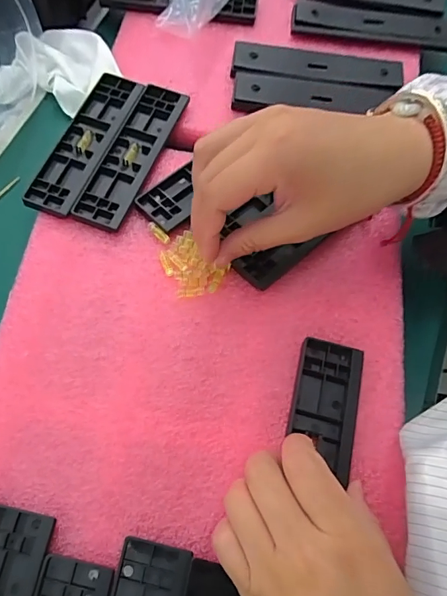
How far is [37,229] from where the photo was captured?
32.1 cm

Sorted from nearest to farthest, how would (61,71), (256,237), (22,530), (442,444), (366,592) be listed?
(366,592), (22,530), (442,444), (256,237), (61,71)

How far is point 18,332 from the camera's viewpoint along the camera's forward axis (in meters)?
0.27

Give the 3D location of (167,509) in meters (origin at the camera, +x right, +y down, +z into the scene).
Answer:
(-0.035, 0.135, 0.223)

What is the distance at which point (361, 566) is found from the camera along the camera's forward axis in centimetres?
16.5

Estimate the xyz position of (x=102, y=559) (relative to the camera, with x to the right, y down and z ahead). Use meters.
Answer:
(-0.073, 0.158, 0.198)

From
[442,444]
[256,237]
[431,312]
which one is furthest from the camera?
[431,312]

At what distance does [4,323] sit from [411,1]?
0.52m

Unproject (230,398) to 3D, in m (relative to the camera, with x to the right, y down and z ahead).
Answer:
(0.003, 0.074, 0.273)

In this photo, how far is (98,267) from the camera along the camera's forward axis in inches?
12.29

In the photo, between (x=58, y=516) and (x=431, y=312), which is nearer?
(x=58, y=516)

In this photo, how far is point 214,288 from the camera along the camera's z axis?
31.7cm

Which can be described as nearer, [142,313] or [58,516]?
[58,516]

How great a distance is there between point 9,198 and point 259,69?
0.860ft

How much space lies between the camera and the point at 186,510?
0.739 ft

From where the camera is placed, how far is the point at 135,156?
37.4 cm

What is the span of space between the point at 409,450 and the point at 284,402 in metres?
0.08

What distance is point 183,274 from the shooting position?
1.040 ft

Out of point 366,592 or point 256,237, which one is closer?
point 366,592

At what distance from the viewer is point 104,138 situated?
0.38 metres

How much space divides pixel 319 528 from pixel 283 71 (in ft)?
1.34

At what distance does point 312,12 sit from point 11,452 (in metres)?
0.50

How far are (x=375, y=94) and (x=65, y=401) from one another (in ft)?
1.29
